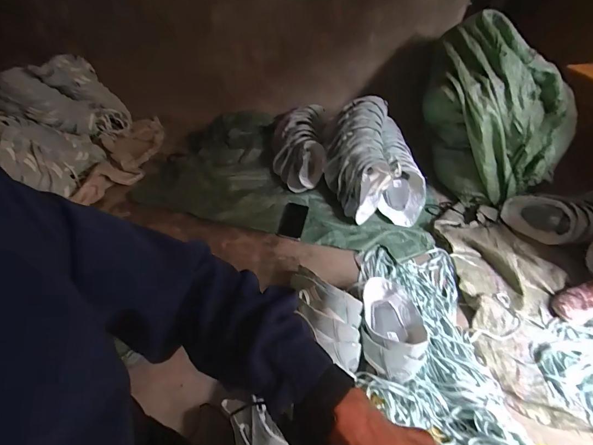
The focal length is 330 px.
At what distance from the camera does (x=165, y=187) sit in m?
1.276

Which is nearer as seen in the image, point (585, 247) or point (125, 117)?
point (585, 247)

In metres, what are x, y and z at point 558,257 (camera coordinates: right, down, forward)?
(0.901, 0.122, 1.159)

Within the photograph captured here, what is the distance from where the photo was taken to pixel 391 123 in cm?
123.7

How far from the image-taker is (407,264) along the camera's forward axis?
3.496 feet

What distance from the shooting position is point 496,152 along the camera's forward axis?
1091mm

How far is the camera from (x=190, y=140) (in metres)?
1.480

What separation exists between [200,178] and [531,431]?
123.5 centimetres

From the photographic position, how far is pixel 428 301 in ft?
3.204

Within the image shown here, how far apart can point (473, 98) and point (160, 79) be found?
1.152 m

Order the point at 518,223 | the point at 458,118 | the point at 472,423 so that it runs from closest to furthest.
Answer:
the point at 472,423
the point at 458,118
the point at 518,223

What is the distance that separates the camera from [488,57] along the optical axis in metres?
0.959

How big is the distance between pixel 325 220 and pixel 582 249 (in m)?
0.860

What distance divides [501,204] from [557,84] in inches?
16.09

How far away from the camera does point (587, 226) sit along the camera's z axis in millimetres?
1113

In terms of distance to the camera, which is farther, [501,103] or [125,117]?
[125,117]

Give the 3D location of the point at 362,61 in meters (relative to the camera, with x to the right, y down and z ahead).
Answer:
(0.264, -0.647, 1.339)

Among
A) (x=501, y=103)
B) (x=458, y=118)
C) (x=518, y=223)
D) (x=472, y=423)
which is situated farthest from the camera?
(x=518, y=223)

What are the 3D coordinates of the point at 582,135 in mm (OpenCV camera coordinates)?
(1165, -357, 1373)

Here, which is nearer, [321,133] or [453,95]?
[453,95]

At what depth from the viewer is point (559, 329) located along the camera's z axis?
934 millimetres

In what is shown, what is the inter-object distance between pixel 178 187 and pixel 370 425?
46.58 inches

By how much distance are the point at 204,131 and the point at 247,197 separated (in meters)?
0.527
